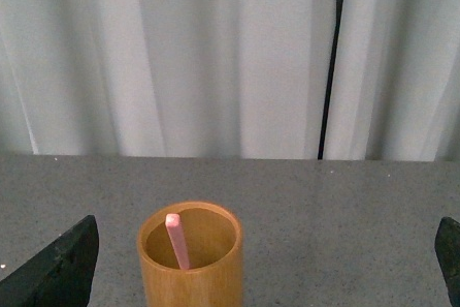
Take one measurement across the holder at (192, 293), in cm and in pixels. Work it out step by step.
True size ≈ 7.6 cm
Edges: (144, 289), (242, 289)
Size in the image = 242 − 144 = 98 px
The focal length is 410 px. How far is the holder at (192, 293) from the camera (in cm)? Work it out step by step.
Depth = focal length × true size ÷ size in the image = 410 × 7.6 ÷ 98 = 31.8 cm
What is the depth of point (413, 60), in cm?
57.8
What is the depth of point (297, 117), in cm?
60.4
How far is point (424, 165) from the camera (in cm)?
62.0
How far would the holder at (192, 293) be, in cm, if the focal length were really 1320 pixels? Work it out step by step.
Depth = focal length × true size ÷ size in the image = 1320 × 7.6 ÷ 98 = 102.4 cm
